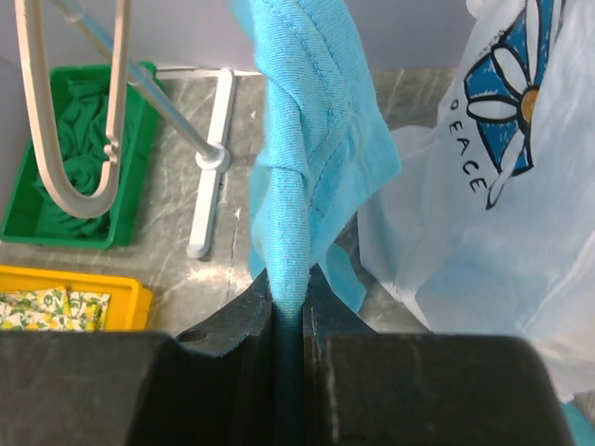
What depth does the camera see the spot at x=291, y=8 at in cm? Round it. Around 10 cm
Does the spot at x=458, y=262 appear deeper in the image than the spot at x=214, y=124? No
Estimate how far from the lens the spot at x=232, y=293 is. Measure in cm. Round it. Around 63 cm
